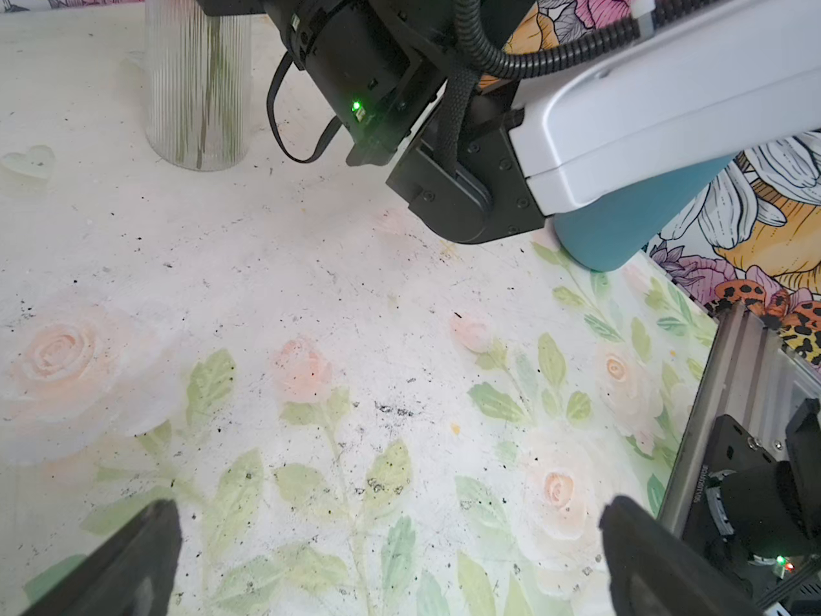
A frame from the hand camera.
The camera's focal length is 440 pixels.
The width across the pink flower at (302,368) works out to 4 centimeters.
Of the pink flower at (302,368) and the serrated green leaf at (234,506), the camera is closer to the serrated green leaf.
